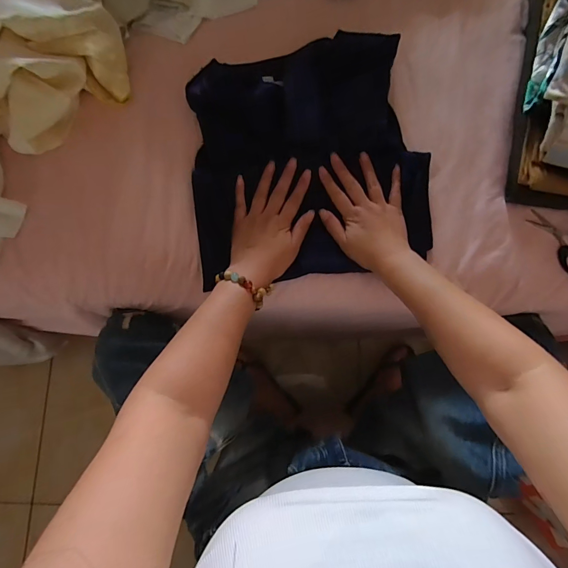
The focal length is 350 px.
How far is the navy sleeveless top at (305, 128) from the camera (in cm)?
44.5
